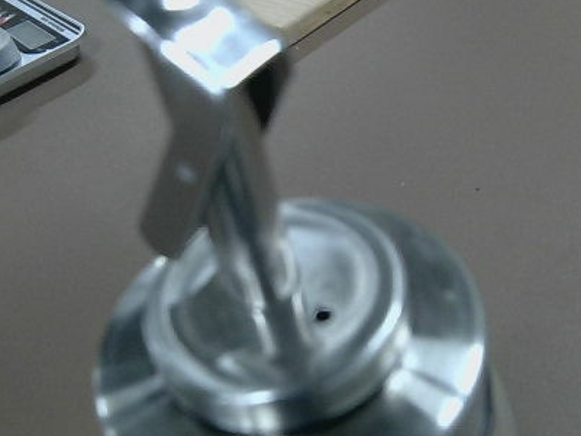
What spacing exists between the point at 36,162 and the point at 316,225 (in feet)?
1.242

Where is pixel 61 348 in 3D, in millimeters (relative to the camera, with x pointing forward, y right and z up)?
(311, -106, -60)

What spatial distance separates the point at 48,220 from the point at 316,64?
0.659 feet

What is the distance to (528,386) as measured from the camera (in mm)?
253

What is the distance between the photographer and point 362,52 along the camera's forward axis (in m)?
0.454

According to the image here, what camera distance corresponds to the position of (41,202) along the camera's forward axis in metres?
0.398

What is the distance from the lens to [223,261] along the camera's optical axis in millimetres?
77

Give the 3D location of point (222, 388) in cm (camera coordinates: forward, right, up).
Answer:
(7.3, -0.7, -1.9)

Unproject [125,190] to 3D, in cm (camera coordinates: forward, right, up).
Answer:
(39.1, -9.6, 1.6)

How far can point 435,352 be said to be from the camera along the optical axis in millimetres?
80

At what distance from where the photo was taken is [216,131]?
0.061m

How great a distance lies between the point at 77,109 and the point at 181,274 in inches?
16.41

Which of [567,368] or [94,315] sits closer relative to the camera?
[567,368]

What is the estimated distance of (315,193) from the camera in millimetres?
357

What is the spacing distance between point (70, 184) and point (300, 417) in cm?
36.0

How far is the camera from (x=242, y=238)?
0.241 feet

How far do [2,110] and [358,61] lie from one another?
0.258 metres

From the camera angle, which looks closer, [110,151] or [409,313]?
[409,313]

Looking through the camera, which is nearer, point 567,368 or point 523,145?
point 567,368

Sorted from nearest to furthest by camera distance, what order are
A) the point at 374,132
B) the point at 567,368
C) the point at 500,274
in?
the point at 567,368, the point at 500,274, the point at 374,132

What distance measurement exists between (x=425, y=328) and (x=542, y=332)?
0.685ft

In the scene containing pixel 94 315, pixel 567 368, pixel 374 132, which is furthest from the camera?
pixel 374 132

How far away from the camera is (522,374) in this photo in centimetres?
25.7
